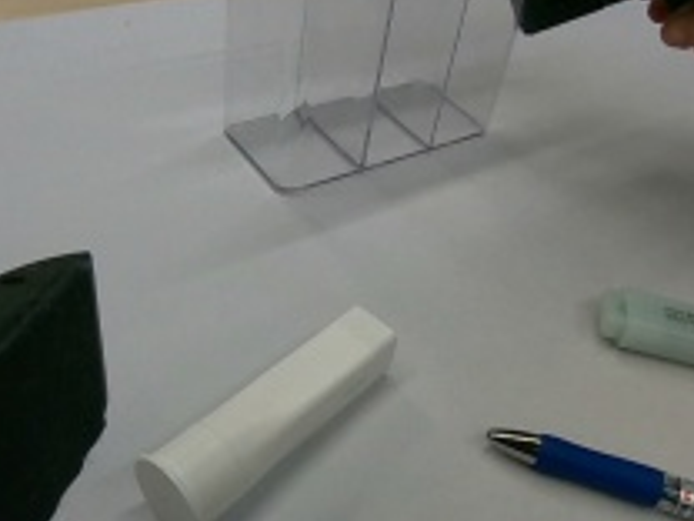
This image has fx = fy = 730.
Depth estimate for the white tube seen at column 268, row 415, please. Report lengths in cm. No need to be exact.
Roughly 21 cm from the viewpoint.
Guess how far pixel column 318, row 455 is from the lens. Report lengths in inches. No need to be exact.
About 9 in.
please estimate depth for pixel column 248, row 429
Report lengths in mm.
205 mm.
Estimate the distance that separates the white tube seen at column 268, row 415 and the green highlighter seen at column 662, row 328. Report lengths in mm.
That's roughly 152 mm.
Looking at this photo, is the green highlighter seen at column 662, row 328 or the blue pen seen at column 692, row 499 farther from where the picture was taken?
The green highlighter sits farther back.
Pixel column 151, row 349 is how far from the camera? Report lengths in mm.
Depth: 248 mm.
